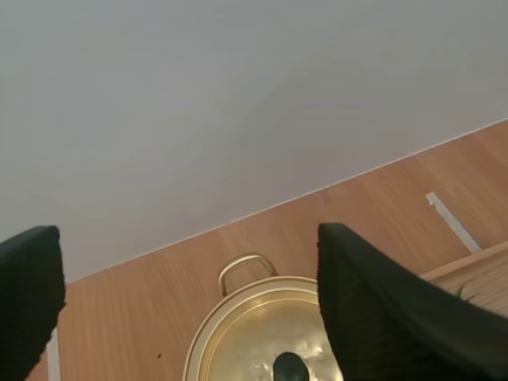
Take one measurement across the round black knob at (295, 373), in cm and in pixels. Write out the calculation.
Actual span ≈ 2.6 cm
Endpoints: (273, 373), (308, 373)
Apparent span = 308 − 273 = 35 px
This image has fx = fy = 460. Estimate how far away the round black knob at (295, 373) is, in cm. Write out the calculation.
Distance = focal length × actual span ÷ apparent span = 460 × 2.6 ÷ 35 = 34.2 cm
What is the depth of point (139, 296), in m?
0.500
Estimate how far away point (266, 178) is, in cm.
50.9
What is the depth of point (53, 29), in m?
0.302
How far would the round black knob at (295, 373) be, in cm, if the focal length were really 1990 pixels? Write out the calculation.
Distance = focal length × actual span ÷ apparent span = 1990 × 2.6 ÷ 35 = 147.8 cm
